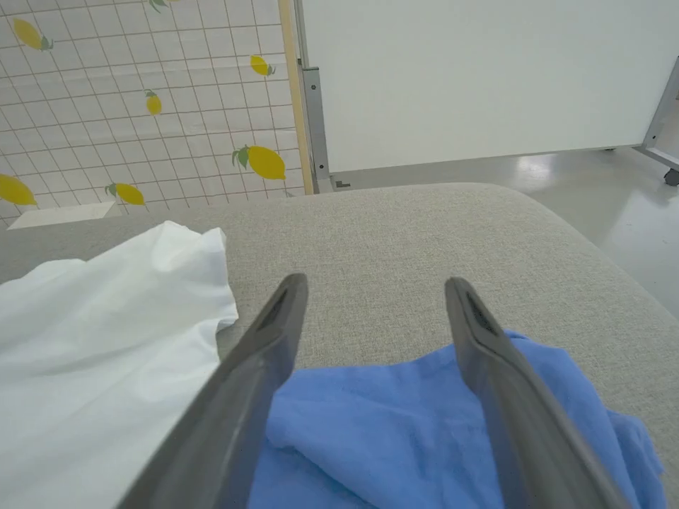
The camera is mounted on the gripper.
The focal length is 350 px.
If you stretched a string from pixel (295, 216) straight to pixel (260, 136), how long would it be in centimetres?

51.0

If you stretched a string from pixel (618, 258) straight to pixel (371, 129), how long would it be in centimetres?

71.4

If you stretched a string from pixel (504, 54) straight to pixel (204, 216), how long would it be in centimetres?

92.4

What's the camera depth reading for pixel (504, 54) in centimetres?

88.5

